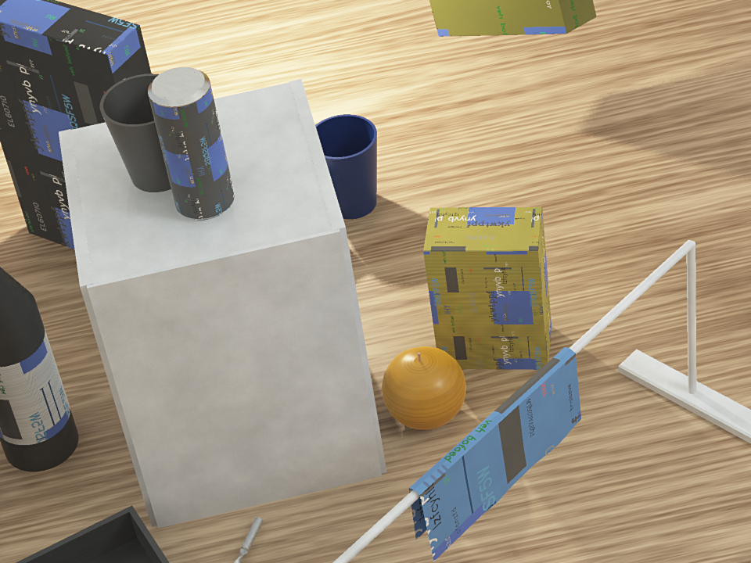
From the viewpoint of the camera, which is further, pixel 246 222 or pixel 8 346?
pixel 8 346

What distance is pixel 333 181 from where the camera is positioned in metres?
2.15

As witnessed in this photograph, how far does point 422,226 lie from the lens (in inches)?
85.71

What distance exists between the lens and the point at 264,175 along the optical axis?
1.77m

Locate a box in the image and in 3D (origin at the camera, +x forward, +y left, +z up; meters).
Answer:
[489, 286], at (1.925, -0.111, -0.005)

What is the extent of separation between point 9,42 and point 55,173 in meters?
0.17

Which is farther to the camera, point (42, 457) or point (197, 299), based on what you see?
point (42, 457)

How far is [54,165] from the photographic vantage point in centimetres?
212.7

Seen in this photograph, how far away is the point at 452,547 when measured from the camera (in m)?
1.84

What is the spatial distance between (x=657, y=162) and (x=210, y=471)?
2.172ft

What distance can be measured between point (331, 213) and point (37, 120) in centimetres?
50.0

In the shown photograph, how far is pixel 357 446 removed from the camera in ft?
6.18

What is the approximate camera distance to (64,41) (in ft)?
6.47

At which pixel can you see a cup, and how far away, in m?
(351, 162), 2.131 m

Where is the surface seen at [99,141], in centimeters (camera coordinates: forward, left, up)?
(183.2, 25.5, 12.9)

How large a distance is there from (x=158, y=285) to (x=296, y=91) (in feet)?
0.86

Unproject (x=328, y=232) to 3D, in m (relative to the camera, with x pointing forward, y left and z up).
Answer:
(1.702, 0.041, 0.042)

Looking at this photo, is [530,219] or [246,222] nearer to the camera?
[246,222]

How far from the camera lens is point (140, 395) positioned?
1781mm
